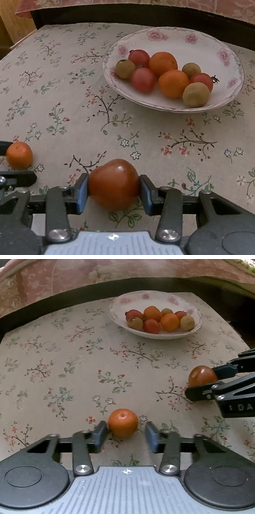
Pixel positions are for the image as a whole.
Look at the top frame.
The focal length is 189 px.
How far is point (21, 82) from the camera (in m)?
0.30
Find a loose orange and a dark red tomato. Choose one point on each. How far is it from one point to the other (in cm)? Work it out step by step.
Loose orange: pixel (19, 155), depth ≈ 18.3 cm
Dark red tomato: pixel (114, 183), depth ≈ 12.7 cm
Difference across the image ≈ 10.2 cm
Depth difference = 18.3 − 12.7 = 5.6 cm
Total distance = √(difference across the image² + depth difference²) = √(10.2² + 5.6²) = 11.6 cm
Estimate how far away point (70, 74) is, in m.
0.28
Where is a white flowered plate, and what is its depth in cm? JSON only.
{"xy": [174, 33], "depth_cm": 26.1}
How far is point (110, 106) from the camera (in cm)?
23.1
